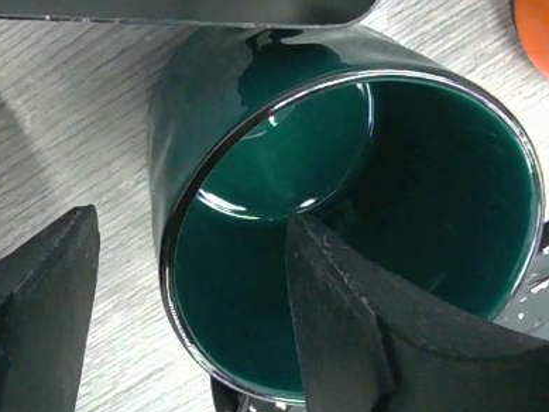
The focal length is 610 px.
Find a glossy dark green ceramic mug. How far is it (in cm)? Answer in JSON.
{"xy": [314, 123], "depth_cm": 20.2}
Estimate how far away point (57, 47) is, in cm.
18.9
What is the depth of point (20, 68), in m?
0.190
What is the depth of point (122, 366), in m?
0.247
